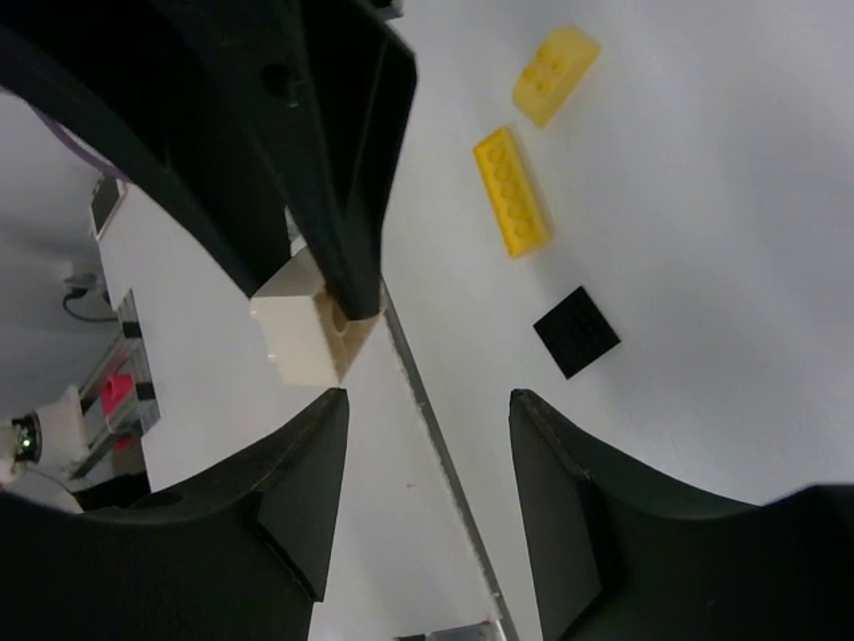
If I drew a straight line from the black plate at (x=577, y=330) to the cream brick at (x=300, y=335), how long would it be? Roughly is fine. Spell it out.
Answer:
twenty-six centimetres
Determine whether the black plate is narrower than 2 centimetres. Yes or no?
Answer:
no
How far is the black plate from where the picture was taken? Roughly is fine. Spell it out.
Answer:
thirty-seven centimetres
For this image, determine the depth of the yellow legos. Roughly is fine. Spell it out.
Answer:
thirty-nine centimetres
